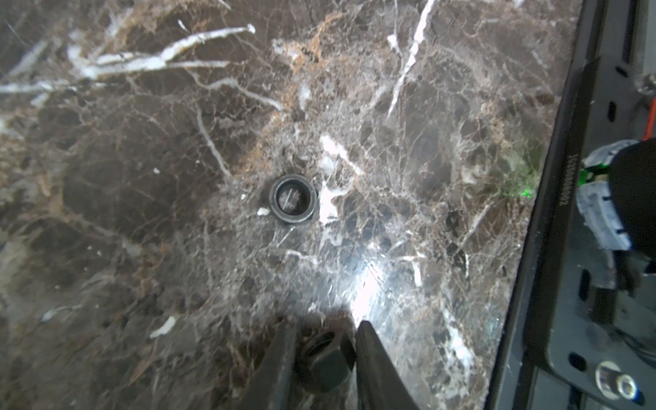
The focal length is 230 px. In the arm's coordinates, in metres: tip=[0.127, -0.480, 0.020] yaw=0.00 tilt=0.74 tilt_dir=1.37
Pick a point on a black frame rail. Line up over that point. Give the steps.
Black frame rail: pixel (554, 213)
Going straight down, the gripper lands at: (324, 331)
Error right in the image ≈ 0.137 m
Error up in the image ≈ 0.053 m
Image right, in the arm's axes = (cos(yaw), sin(yaw)) = (cos(0.00), sin(0.00)) = (1.000, 0.000)
Image up, in the arm's axes = (-sin(yaw), cos(yaw)) = (0.000, 1.000)
Move = error right * image right + error up * image up = 0.137 * (1.000, 0.000) + 0.053 * (0.000, 1.000) = (0.137, 0.053) m
Target = tip + move = (0.127, -0.480) + (0.137, 0.053) = (0.264, -0.427) m
Distance to move = sqrt(0.137^2 + 0.053^2) = 0.147 m
Already lined up (within 0.02 m)? 0.147 >= 0.02, so no
